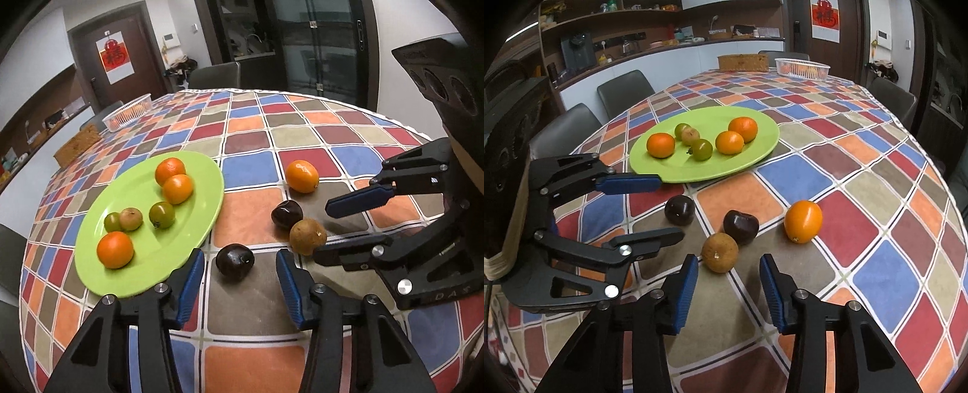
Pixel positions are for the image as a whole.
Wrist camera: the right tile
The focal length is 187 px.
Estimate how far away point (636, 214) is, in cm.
18.6
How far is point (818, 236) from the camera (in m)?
0.148
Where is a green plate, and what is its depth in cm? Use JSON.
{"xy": [766, 132], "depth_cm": 23.9}
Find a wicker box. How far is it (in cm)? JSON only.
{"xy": [742, 62], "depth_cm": 71.5}
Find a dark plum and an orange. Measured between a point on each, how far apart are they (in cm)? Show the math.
Dark plum: pixel (679, 209), depth: about 15.9 cm
Orange: pixel (803, 222), depth: about 13.3 cm
Gap in the image plane: about 9.9 cm
Depth gap = 15.9 - 13.3 = 2.6 cm
Straight-line distance = sqrt(gap in the image plane^2 + depth gap^2) = sqrt(9.9^2 + 2.6^2) = 10.2 cm
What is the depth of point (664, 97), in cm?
53.6
